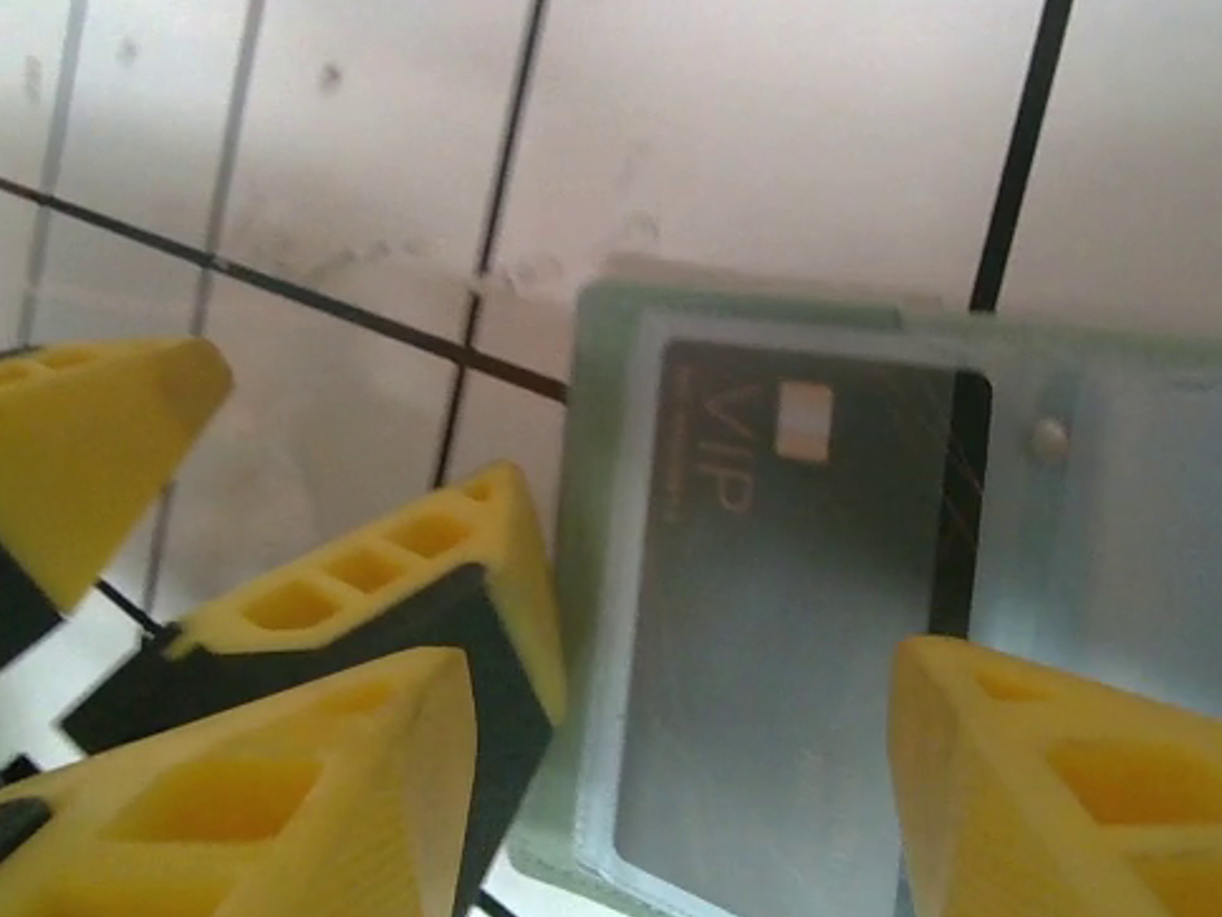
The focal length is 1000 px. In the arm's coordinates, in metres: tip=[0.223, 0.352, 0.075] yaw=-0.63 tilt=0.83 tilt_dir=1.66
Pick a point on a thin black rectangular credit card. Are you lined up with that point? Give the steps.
Thin black rectangular credit card: pixel (799, 463)
Going straight down, the gripper lands at: (914, 614)
Offset right in the image ≈ -0.015 m
Offset up in the image ≈ 0.021 m
Image right, in the arm's axes = (cos(yaw), sin(yaw)) = (cos(-0.63), sin(-0.63)) = (0.808, -0.589)
Image up, in the arm's axes = (-sin(yaw), cos(yaw)) = (0.589, 0.808)
Move = offset right × image right + offset up × image up = -0.015 × (0.808, -0.589) + 0.021 × (0.589, 0.808) = (0.000, 0.026) m
Target = tip + move = (0.223, 0.352) + (0.000, 0.026) = (0.223, 0.378) m
Distance to move = √(0.000² + 0.026²) = 0.026 m
Lined up (within 0.02 m)? 0.026 ≥ 0.02, so no
